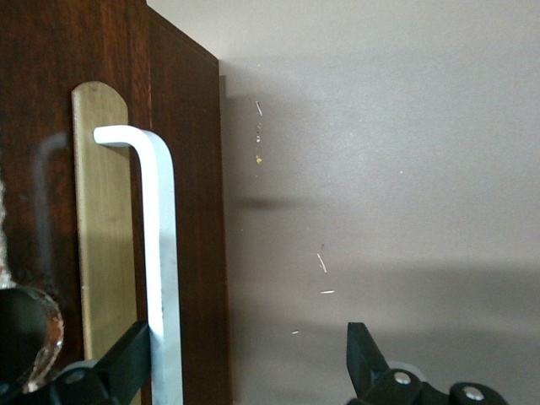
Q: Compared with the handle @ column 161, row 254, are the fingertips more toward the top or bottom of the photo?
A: bottom
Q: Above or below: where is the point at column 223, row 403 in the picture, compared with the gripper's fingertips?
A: below
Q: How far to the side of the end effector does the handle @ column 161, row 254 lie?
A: left 0.034 m
